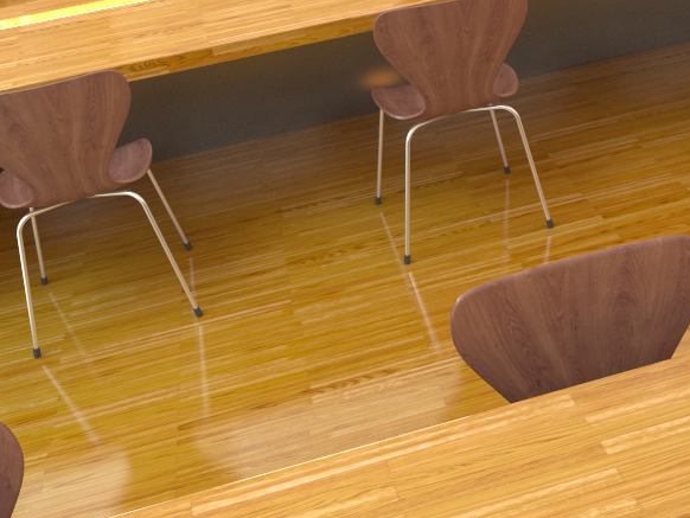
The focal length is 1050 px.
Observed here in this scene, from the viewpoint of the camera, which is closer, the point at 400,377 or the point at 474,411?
the point at 474,411

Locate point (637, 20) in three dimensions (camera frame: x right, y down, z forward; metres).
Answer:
(1.06, -0.86, 3.71)

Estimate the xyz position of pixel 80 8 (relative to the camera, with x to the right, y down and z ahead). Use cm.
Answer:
(-79, -75, 322)

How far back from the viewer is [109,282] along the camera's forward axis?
9.83 ft

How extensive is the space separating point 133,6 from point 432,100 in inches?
40.4

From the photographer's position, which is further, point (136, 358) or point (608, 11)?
point (608, 11)

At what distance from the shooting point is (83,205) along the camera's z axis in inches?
135

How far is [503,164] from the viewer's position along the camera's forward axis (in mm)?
3212

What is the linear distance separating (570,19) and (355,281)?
1477 mm

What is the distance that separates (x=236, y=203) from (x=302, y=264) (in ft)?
1.55

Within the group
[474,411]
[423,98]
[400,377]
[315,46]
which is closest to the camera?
[474,411]

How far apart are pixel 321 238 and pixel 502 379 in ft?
5.12

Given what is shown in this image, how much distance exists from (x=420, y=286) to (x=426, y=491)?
148 centimetres

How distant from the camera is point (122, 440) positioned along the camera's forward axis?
2.40 metres

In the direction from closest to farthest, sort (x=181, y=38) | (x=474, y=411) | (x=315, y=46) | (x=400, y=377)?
(x=474, y=411) → (x=400, y=377) → (x=181, y=38) → (x=315, y=46)

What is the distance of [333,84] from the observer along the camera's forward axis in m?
3.61

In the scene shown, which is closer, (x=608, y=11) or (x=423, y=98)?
(x=423, y=98)

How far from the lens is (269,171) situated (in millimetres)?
3431

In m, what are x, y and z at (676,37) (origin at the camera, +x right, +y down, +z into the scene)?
(1.22, -0.82, 3.77)

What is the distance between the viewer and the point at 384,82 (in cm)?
364

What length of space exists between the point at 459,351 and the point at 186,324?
141cm

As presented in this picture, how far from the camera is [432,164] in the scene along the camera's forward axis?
329 cm

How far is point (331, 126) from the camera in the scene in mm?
3655
